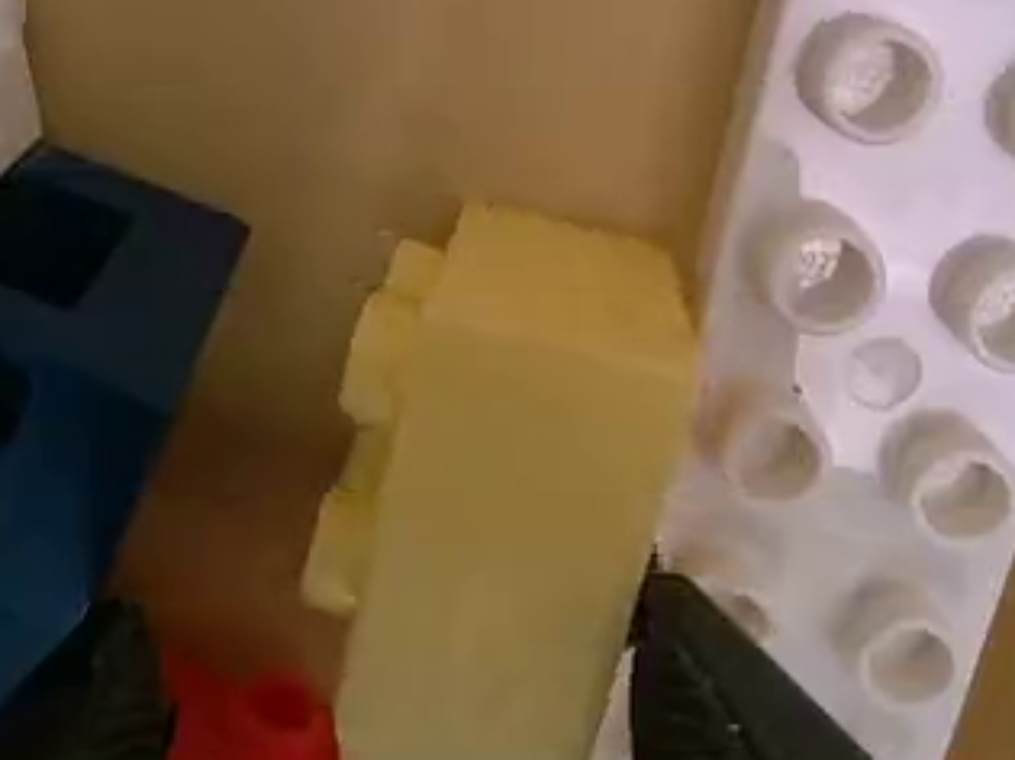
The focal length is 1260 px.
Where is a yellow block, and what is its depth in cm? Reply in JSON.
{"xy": [530, 494], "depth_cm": 9.1}
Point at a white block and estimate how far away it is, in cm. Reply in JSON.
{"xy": [952, 169], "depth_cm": 10.4}
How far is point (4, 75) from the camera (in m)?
0.105
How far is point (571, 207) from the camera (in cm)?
11.5
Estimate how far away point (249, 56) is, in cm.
11.5
